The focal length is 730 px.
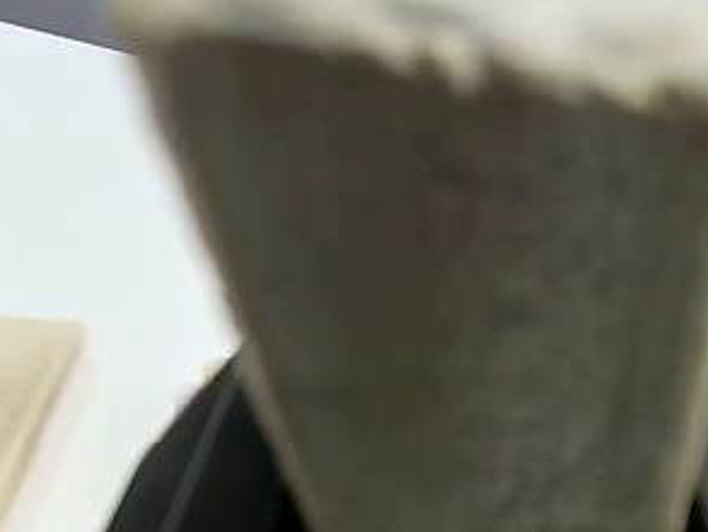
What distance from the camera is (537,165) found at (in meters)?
0.043

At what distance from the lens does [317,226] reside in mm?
47

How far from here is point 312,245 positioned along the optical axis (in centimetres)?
4.8

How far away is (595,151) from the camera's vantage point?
42mm

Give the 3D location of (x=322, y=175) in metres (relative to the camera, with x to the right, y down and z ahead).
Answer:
(-0.002, -0.006, 0.045)

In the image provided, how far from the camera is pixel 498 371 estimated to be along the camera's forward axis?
5.1 centimetres

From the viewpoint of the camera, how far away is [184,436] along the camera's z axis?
0.215 feet

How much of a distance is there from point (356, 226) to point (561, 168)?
1.3 centimetres

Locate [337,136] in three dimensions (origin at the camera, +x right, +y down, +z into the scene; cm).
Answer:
(-0.1, -0.8, 4.4)

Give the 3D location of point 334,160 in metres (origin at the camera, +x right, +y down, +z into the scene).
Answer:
(-0.001, -0.006, 0.045)

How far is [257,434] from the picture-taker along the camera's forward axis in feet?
0.209

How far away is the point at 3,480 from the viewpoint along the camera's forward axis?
23.7 centimetres

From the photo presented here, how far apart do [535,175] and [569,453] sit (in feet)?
0.074

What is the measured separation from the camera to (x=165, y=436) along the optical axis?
66mm
